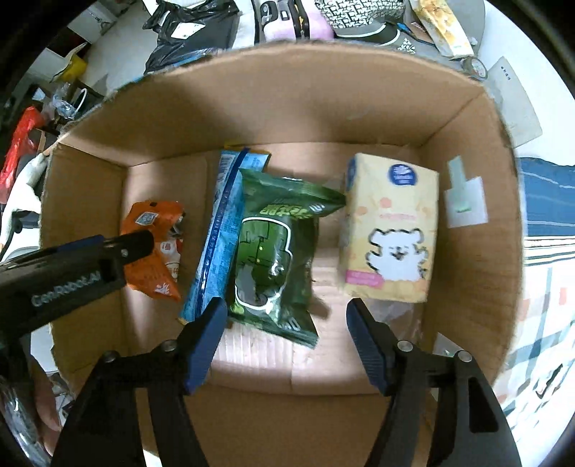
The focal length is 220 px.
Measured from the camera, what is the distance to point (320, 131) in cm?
15.5

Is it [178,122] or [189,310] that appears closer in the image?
[178,122]

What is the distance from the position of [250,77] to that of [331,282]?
15.3 centimetres

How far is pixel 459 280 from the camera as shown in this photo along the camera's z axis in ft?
0.380

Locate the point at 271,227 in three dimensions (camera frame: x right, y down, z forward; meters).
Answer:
(-0.008, -0.010, 0.132)

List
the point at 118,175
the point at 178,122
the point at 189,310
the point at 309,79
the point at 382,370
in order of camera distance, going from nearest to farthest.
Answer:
1. the point at 382,370
2. the point at 309,79
3. the point at 178,122
4. the point at 189,310
5. the point at 118,175

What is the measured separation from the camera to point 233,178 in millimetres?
164

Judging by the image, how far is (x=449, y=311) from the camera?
0.123m

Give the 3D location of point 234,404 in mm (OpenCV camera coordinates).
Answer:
(-45, 145, 157)

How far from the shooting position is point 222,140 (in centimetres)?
16.9

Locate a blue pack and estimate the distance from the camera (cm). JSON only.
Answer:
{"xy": [219, 234], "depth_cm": 15.9}

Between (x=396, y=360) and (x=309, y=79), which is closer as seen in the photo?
(x=396, y=360)

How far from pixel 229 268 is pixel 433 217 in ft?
0.486

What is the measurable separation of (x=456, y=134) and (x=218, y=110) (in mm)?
163

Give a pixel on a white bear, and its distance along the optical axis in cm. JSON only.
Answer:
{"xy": [391, 234], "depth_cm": 12.0}

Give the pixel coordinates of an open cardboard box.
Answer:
[467,151]

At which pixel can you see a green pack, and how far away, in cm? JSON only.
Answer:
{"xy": [276, 259], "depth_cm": 13.0}

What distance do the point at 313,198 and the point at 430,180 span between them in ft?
0.263

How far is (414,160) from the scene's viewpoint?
0.529 ft

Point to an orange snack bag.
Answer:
[151, 259]

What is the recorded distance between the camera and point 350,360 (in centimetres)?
16.8

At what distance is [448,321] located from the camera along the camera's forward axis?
12.2cm
